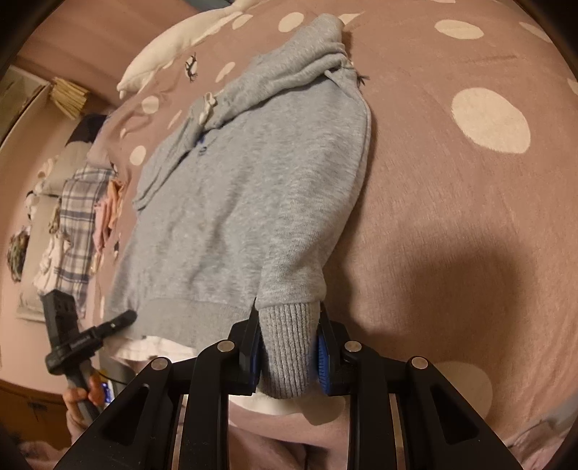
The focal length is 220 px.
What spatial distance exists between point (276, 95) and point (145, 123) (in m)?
0.622

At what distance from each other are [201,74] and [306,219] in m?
0.622

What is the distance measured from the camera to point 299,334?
0.086 meters

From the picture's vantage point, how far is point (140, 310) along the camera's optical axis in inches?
9.35

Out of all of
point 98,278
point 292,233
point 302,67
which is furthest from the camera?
point 98,278

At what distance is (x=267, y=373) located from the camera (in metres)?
0.083

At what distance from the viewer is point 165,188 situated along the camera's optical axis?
314 millimetres

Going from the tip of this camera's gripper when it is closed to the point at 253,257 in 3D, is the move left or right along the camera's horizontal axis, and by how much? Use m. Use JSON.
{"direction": "left", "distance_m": 0.025}

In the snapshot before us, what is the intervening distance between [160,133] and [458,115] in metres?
0.709

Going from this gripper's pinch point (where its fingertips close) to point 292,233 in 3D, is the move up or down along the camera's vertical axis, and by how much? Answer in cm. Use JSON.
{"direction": "up", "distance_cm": 4.4}

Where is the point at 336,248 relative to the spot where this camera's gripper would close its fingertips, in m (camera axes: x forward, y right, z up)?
(0.004, 0.028, 0.036)

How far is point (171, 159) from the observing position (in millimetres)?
343

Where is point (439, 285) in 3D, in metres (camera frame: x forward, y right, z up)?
(0.093, 0.076, -0.019)

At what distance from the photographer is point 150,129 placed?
1.801 ft

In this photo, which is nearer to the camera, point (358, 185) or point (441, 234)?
point (441, 234)

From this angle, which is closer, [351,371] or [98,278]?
[351,371]

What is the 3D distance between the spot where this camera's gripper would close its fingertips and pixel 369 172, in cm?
10.0

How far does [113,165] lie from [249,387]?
1.030 metres

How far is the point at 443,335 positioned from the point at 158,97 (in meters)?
0.836

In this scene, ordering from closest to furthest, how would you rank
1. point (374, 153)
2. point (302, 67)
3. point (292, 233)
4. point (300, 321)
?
point (300, 321)
point (292, 233)
point (374, 153)
point (302, 67)

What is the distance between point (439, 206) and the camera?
3.97 inches

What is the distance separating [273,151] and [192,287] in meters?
0.138

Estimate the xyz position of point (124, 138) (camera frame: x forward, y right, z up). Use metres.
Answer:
(0.562, -0.583, 0.389)

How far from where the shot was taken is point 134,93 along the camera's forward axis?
1.862 ft

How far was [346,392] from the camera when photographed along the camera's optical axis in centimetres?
6.5

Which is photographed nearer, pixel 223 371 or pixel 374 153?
pixel 223 371

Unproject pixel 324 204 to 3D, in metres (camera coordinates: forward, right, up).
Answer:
(0.118, 0.019, 0.024)
